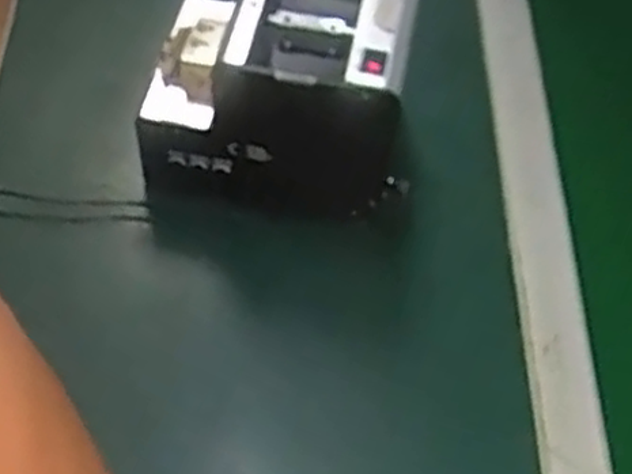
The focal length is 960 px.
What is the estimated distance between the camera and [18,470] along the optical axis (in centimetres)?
34.4

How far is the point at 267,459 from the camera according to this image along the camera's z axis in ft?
2.013

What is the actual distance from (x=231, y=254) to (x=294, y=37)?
0.160 meters

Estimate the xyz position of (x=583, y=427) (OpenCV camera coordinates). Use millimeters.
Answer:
(162, 116, 604)

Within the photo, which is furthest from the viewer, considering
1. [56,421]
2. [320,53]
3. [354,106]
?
[320,53]

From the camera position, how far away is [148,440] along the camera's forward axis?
61.6cm

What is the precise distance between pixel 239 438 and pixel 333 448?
61mm

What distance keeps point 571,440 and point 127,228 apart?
0.322 metres

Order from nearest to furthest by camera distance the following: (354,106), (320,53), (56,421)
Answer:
(56,421)
(354,106)
(320,53)

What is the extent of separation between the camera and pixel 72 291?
65.4cm

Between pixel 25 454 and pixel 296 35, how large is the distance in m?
0.372

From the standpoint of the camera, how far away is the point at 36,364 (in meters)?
0.373

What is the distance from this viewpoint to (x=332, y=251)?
658 mm

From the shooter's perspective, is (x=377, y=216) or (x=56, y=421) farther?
(x=377, y=216)

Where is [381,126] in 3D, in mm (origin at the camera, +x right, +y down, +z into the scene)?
(39, -67, 586)

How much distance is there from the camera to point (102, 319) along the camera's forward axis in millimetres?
648

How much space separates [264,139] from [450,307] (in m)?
0.161

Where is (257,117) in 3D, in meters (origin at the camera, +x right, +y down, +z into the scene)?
(-0.037, -0.077, 0.611)

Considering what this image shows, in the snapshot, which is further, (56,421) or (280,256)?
(280,256)

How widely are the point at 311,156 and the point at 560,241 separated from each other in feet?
0.538

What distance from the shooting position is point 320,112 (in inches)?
23.02

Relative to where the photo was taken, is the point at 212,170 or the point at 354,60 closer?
the point at 354,60

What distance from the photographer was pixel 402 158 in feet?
2.032
